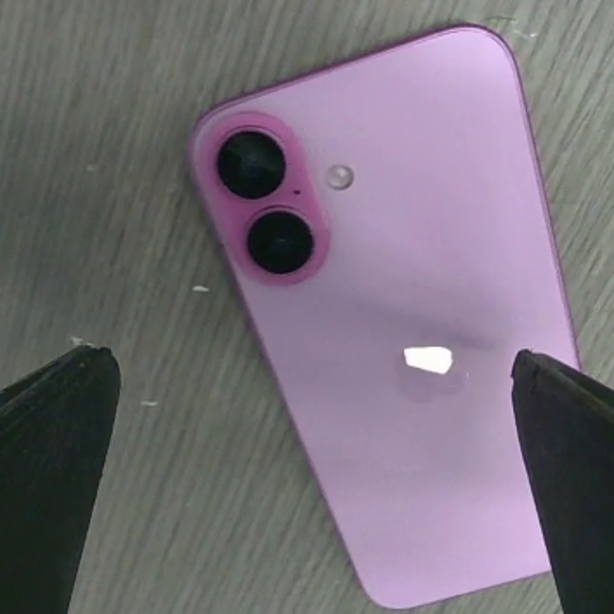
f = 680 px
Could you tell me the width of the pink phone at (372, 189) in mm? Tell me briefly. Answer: Roughly 72 mm.
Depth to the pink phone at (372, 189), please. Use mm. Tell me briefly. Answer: Looks like 150 mm.
